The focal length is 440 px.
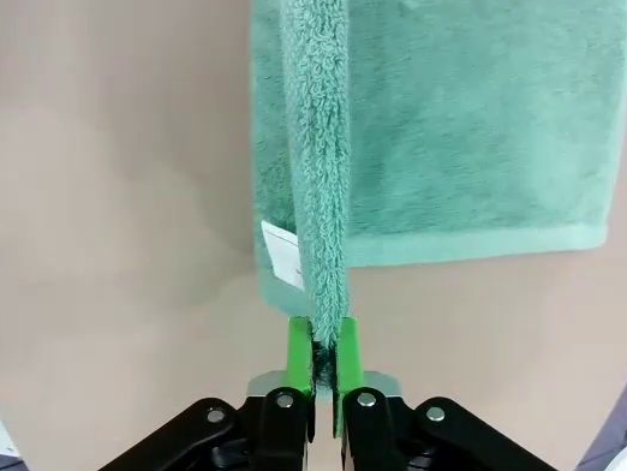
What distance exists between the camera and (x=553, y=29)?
0.204 m

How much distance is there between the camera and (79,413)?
0.871ft

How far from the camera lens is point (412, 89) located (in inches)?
8.24

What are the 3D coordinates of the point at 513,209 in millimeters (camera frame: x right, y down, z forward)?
(122, -16, 247)

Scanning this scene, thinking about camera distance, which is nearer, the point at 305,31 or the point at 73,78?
the point at 305,31

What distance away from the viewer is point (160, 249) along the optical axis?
0.225m

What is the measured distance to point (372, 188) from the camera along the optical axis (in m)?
0.229

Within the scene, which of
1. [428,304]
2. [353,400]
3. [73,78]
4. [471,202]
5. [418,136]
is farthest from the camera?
[428,304]

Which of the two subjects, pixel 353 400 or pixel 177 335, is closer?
pixel 353 400

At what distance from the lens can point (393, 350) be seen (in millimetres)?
279

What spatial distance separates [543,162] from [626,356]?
0.848ft

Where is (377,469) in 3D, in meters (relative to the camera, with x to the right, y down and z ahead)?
(0.013, 0.048, 0.080)

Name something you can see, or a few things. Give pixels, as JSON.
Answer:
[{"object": "small white sewn label", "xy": [280, 255]}]

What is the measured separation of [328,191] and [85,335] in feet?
0.660

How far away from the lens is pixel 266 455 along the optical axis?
0.085 metres

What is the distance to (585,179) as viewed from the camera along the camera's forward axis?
24.8 cm

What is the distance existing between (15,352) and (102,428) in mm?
86

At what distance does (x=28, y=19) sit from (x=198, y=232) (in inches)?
5.75
